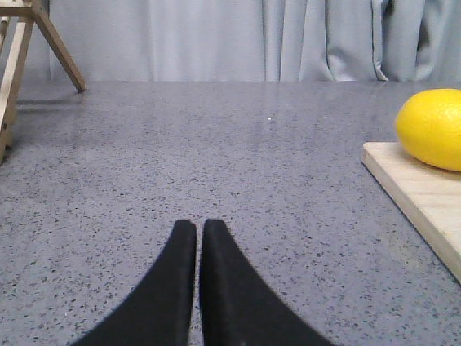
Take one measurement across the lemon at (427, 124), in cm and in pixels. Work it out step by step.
Real span ≈ 6.1 cm
Edge pixels: (427, 90), (427, 163)
Span in the image = 163 - 90 = 73 px
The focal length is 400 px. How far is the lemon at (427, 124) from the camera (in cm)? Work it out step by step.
Depth = focal length * real span / span in the image = 400 * 6.1 / 73 = 33.4 cm
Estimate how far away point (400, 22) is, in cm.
65.5
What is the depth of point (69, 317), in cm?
21.7
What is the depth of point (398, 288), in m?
0.23
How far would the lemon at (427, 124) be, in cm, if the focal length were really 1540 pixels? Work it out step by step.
Depth = focal length * real span / span in the image = 1540 * 6.1 / 73 = 128.7 cm
